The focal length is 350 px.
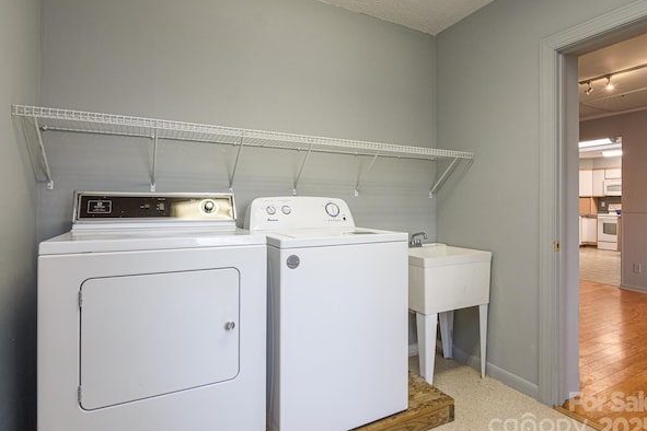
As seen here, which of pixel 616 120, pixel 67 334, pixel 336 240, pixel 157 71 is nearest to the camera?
pixel 67 334

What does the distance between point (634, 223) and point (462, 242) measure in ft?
12.4

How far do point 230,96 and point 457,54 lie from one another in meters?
1.68

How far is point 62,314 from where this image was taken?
113cm

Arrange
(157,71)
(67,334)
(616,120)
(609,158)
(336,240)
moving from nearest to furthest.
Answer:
(67,334), (336,240), (157,71), (616,120), (609,158)

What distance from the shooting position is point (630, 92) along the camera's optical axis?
4.00 m

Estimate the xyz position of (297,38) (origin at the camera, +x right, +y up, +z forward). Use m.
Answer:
(-0.17, 1.13, 2.27)

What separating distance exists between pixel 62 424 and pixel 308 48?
2244 mm

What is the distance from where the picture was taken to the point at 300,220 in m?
2.03

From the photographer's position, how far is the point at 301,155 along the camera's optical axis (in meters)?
2.29

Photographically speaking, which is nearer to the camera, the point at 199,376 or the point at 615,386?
the point at 199,376

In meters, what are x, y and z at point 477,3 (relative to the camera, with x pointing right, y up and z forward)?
(1.03, 1.41, 2.33)

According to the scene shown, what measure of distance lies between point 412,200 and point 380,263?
3.89ft

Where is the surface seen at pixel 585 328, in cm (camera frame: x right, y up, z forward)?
(243, -105, 316)

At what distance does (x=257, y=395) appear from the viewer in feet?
4.55

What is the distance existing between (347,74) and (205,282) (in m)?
1.77

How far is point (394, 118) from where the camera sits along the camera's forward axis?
2603mm

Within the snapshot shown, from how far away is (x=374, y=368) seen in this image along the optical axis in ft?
5.29

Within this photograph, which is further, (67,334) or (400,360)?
(400,360)

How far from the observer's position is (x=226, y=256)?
1342 mm

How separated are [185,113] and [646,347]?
3782 mm

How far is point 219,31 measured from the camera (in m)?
2.05
